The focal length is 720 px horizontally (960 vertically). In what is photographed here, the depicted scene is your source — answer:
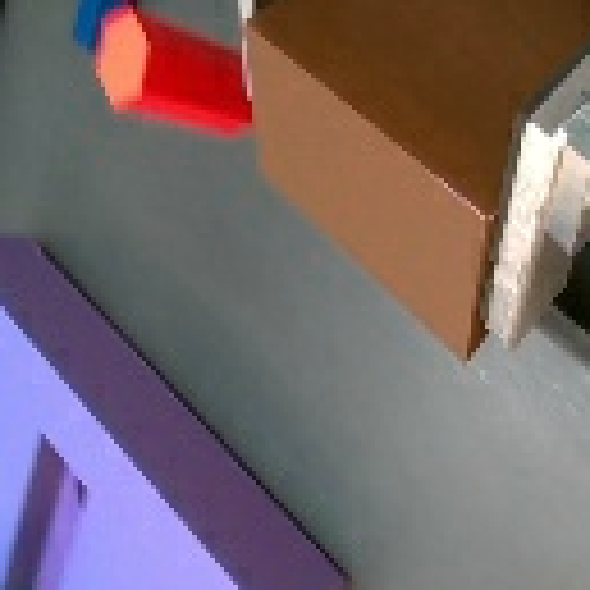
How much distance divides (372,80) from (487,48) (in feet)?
0.08

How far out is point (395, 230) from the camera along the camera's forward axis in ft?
0.46

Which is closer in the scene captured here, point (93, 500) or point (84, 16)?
point (93, 500)

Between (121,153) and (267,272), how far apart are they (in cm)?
10.1

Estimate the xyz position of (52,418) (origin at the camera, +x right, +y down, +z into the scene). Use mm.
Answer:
(-104, 40, 317)

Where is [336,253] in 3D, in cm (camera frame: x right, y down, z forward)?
(1.8, -1.3, 29.8)

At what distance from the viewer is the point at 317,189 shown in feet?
0.52

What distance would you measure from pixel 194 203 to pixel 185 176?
0.01 m

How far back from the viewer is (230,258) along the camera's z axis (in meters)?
0.33

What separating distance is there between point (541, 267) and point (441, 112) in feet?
0.10

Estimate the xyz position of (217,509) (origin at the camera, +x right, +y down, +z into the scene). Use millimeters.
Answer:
(-31, 65, 291)

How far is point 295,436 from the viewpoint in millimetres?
312

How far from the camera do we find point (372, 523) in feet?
0.95

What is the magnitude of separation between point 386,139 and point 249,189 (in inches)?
7.62

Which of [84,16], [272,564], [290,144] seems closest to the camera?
[290,144]

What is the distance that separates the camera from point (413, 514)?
0.28 m

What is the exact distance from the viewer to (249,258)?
0.32 m

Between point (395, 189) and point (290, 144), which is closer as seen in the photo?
point (395, 189)

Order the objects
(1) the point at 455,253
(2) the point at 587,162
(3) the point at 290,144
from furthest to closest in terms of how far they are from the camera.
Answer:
(3) the point at 290,144
(1) the point at 455,253
(2) the point at 587,162

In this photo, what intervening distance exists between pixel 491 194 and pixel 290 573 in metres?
0.19

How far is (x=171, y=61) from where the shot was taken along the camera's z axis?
0.23 metres

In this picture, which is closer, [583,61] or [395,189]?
[583,61]

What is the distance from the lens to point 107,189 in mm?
373
